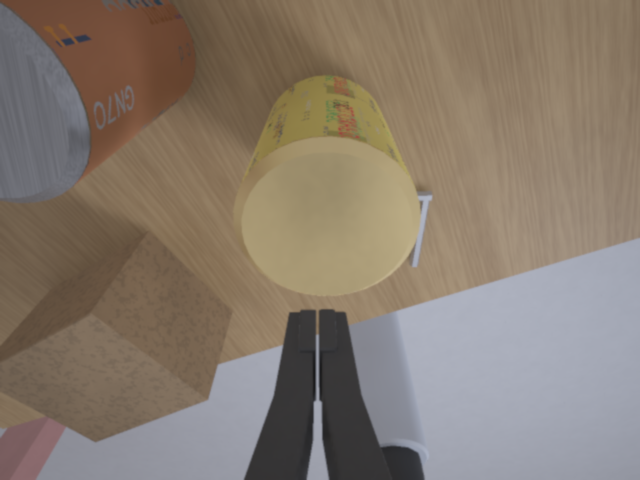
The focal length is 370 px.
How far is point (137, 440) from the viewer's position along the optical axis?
7.362 feet

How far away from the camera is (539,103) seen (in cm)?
22.0

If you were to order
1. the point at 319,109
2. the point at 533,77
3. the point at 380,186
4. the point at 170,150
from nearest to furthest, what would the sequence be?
1. the point at 380,186
2. the point at 319,109
3. the point at 533,77
4. the point at 170,150

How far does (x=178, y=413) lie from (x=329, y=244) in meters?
2.298

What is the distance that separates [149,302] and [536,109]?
27.4cm

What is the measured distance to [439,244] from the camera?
28.0 cm

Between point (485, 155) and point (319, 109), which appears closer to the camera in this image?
point (319, 109)

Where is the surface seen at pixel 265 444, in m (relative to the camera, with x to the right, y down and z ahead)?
(-0.012, 0.044, 0.080)

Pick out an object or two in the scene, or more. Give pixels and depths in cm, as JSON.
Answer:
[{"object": "box", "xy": [118, 343], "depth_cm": 21.9}, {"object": "can", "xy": [326, 192], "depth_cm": 13.3}, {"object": "hex key", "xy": [424, 209], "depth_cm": 25.6}]

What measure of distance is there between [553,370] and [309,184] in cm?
214.9

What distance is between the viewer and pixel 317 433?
7.146 ft

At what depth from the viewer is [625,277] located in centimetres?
146.8

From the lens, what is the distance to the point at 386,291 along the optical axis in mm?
308

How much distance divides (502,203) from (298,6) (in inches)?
7.21

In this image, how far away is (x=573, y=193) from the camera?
10.02 inches

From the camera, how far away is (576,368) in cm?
180.4

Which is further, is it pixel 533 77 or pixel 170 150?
pixel 170 150

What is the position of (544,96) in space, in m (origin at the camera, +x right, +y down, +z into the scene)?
(0.133, -0.085, 0.218)
